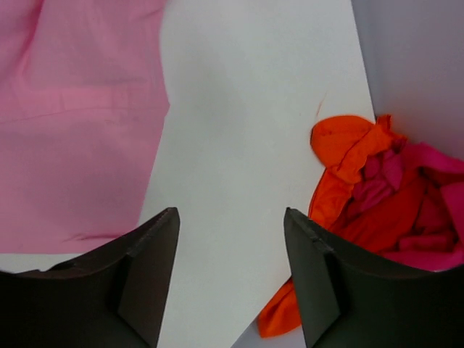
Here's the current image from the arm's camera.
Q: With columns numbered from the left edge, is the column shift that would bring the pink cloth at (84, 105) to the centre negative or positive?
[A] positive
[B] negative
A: A
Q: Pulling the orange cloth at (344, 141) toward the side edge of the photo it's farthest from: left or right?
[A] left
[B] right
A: A
